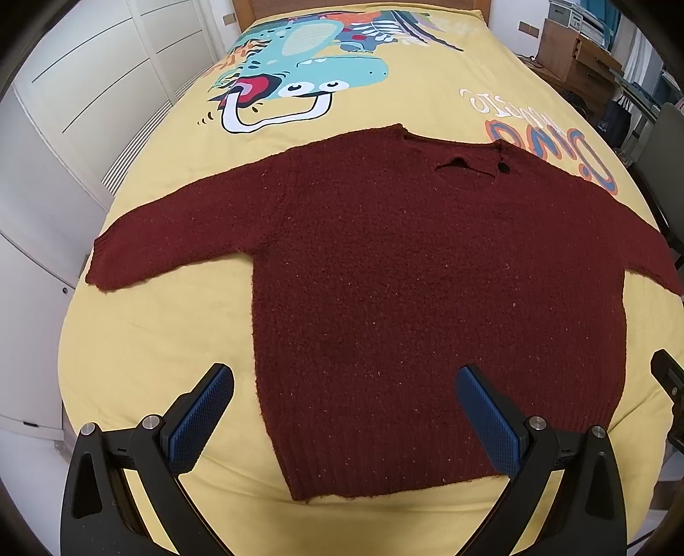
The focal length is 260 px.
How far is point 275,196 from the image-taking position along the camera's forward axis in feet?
1.02

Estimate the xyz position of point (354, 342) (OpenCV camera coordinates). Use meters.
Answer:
(0.008, 0.050, 0.238)

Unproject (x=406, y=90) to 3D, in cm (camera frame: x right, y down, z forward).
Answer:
(13.6, -44.3, 45.5)

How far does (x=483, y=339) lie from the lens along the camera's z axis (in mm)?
223

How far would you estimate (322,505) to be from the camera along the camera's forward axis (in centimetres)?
18.1

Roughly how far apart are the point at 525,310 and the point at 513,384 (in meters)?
0.08

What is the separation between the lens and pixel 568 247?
266 millimetres

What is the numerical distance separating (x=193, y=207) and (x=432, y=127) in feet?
1.38

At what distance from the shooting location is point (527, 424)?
62 mm

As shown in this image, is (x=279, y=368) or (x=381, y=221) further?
(x=381, y=221)

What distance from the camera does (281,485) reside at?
19.2 cm

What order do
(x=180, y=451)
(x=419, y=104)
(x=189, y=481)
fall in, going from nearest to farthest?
(x=180, y=451), (x=189, y=481), (x=419, y=104)

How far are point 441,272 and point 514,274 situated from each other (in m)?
0.09

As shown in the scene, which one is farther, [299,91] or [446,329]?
[299,91]

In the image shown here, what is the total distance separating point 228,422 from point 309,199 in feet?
0.89

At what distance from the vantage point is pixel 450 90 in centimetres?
45.7

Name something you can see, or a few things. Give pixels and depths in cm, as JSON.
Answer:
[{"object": "yellow cover", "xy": [150, 341], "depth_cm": 26.7}, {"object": "dark red knitted sweater", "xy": [406, 264], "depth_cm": 25.9}]

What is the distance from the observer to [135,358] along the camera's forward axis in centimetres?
26.0
